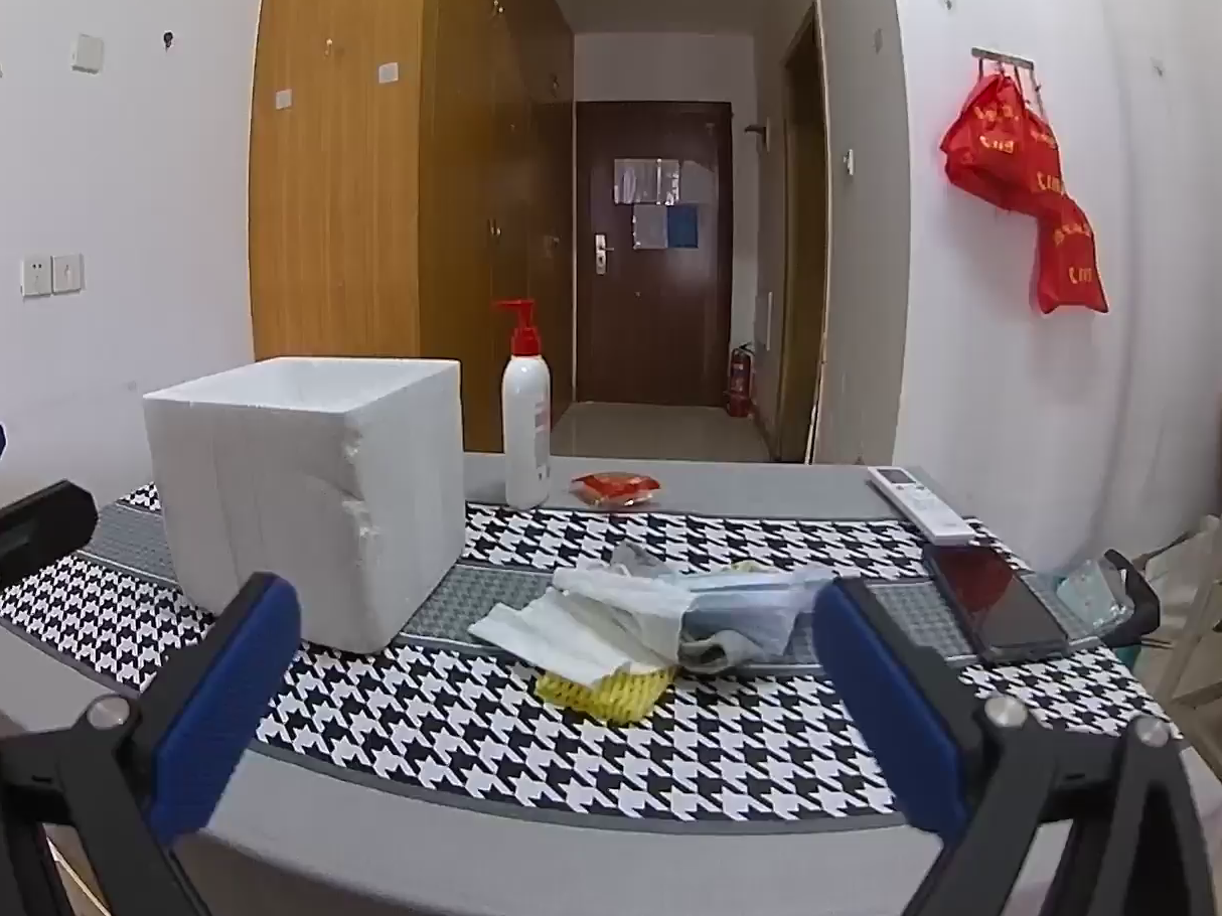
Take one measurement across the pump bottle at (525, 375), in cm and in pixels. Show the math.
Actual span ≈ 20.0 cm
Opposite edges: (523, 298), (529, 507)
Apparent span = sqrt((529 - 523)^2 + (507 - 298)^2) = 209 px
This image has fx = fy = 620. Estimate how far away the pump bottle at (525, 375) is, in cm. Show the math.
Distance = focal length * actual span / apparent span = 620 * 20.0 / 209 = 59.3 cm
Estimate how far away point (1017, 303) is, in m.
1.222
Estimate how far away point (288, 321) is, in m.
1.738
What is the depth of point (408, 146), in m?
1.551
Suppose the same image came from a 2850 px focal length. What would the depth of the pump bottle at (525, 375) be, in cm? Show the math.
Distance = focal length * actual span / apparent span = 2850 * 20.0 / 209 = 272.7 cm
